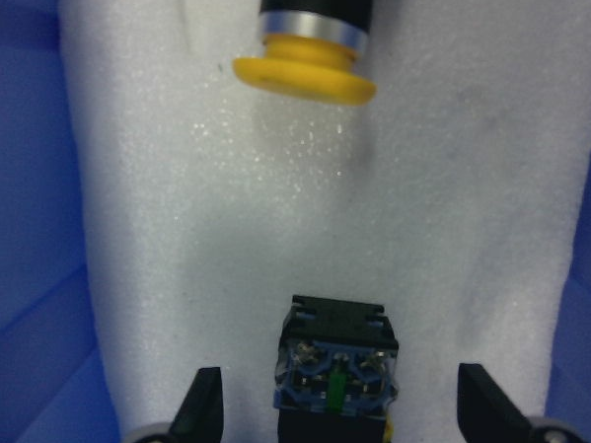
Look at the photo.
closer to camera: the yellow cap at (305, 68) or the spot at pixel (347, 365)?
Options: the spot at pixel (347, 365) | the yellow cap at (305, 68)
the yellow cap at (305, 68)
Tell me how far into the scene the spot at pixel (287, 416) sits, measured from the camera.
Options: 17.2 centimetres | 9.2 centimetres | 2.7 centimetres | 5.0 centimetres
17.2 centimetres
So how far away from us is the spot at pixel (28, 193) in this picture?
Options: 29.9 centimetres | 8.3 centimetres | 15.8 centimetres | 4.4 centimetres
15.8 centimetres
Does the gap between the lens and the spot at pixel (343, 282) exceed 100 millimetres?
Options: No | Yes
Yes
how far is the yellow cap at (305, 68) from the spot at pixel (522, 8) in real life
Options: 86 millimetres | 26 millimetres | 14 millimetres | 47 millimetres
86 millimetres
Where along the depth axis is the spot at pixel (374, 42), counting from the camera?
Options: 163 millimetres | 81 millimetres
163 millimetres
